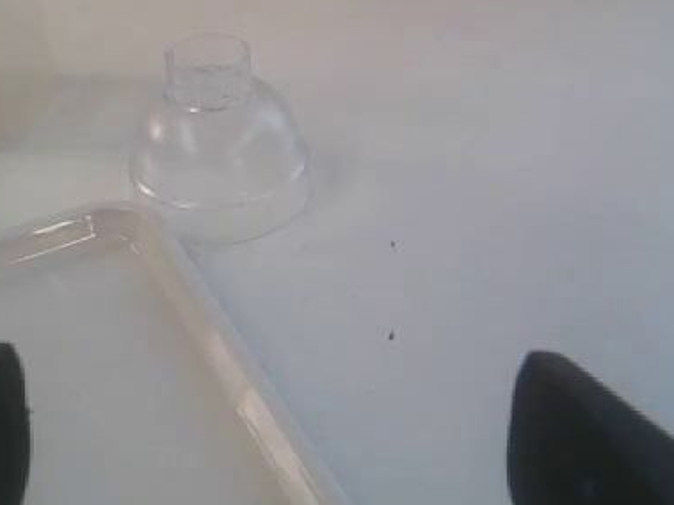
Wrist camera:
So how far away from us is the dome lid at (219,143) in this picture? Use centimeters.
About 38.6 centimeters from the camera.
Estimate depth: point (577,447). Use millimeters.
Roughly 103 millimeters.
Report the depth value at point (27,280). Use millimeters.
Close to 379 millimeters.
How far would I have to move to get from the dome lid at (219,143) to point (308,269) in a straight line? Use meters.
~0.069 meters
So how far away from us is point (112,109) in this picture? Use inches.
Its depth is about 19.7 inches.
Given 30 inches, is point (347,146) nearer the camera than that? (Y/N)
Y
